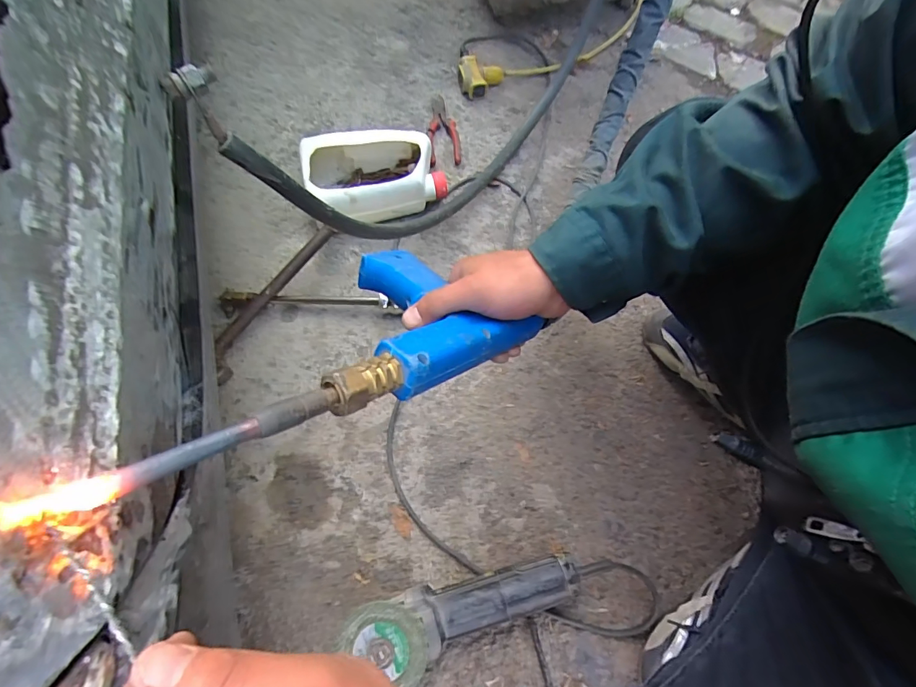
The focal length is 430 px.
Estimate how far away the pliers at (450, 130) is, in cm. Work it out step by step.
Edges: (438, 95), (431, 170)
True size across the view: about 14.8 cm
Size in the image = sqrt((438 - 431)^2 + (170 - 95)^2) = 75 px
Depth = focal length * true size / size in the image = 430 * 14.8 / 75 = 84.9 cm
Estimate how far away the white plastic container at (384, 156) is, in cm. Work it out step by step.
Edges: (303, 186), (445, 175)
True size across the view: about 24.8 cm
Size in the image = sqrt((445 - 303)^2 + (186 - 175)^2) = 142 px
Depth = focal length * true size / size in the image = 430 * 24.8 / 142 = 75.1 cm
